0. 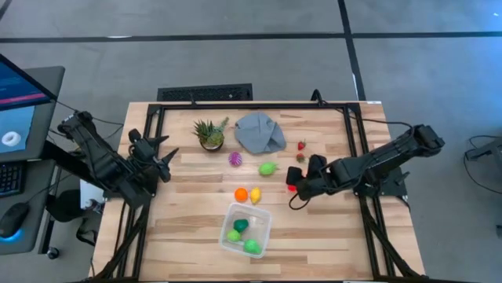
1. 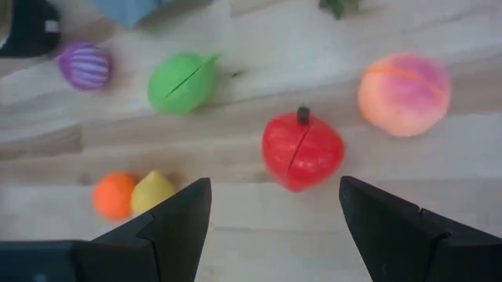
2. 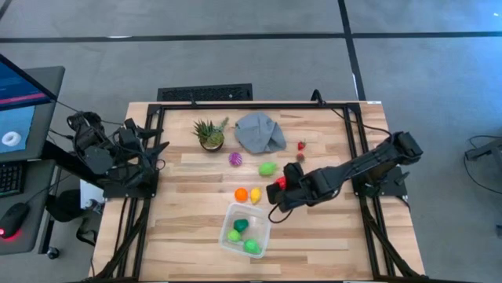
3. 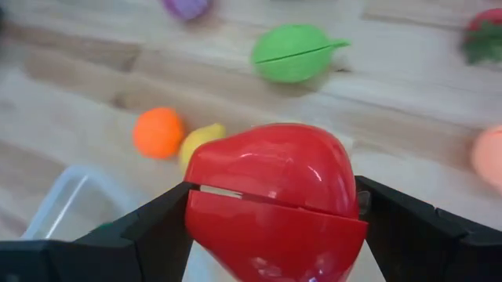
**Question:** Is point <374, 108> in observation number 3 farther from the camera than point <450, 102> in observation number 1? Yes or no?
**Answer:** yes

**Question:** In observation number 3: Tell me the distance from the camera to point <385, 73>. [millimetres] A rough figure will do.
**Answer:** around 227 mm

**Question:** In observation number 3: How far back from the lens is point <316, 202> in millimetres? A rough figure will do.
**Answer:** around 74 mm

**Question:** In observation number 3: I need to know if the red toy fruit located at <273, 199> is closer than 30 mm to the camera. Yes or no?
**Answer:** no

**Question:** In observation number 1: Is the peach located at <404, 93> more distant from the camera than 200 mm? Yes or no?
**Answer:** no

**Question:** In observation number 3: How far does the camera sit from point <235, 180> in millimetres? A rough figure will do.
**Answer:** around 80 mm

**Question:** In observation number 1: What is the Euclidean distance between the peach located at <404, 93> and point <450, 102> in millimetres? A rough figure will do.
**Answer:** around 55 mm

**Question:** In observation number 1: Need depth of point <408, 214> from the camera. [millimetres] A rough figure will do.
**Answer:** around 69 mm

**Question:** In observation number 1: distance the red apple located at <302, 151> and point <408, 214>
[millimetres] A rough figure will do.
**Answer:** around 101 mm

